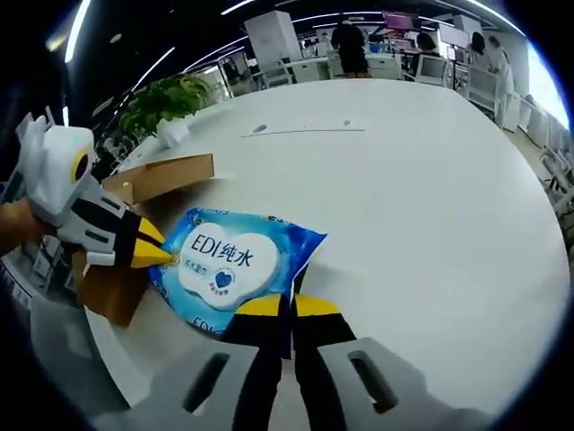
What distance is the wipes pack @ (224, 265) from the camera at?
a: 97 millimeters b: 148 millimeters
b
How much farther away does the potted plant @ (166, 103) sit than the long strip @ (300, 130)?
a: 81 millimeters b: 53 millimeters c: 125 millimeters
c
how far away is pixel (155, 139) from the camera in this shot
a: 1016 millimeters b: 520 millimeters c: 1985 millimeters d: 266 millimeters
a
